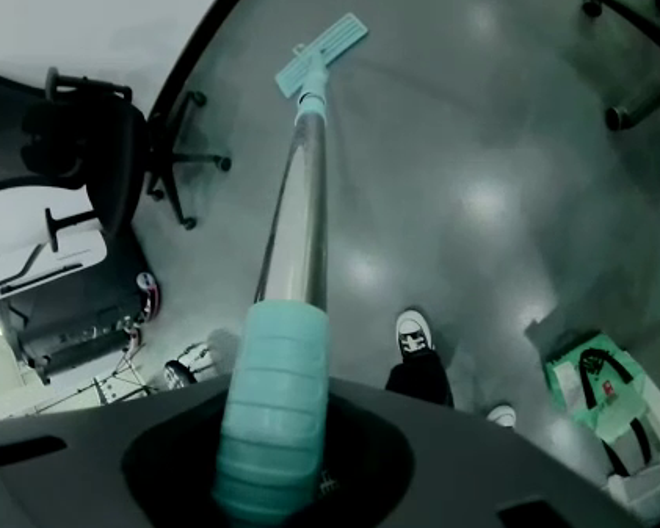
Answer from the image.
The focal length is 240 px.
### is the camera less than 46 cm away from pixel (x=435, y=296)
No

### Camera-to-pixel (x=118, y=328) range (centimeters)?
Approx. 125.6 cm

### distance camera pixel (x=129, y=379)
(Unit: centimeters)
Approx. 180.3 cm

